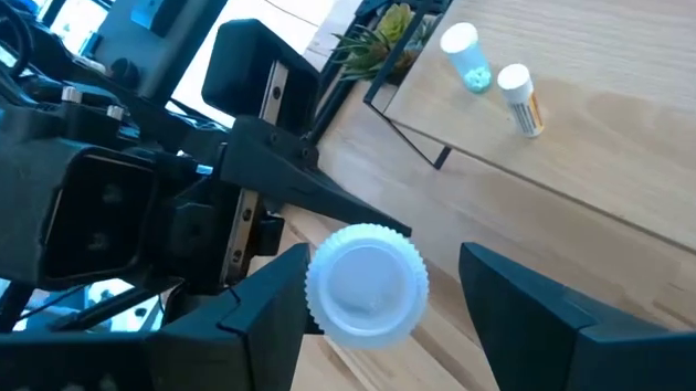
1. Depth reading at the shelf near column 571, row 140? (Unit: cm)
25.6 cm
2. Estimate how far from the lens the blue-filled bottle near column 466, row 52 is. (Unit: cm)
26.6 cm
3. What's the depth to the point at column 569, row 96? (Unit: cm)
26.8 cm
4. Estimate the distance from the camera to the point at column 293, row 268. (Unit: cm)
8.6 cm
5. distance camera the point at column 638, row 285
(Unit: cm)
32.4 cm
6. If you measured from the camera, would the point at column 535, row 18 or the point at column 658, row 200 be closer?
the point at column 658, row 200
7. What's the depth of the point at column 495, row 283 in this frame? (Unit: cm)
8.3 cm
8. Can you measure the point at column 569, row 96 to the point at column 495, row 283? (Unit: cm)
24.8 cm
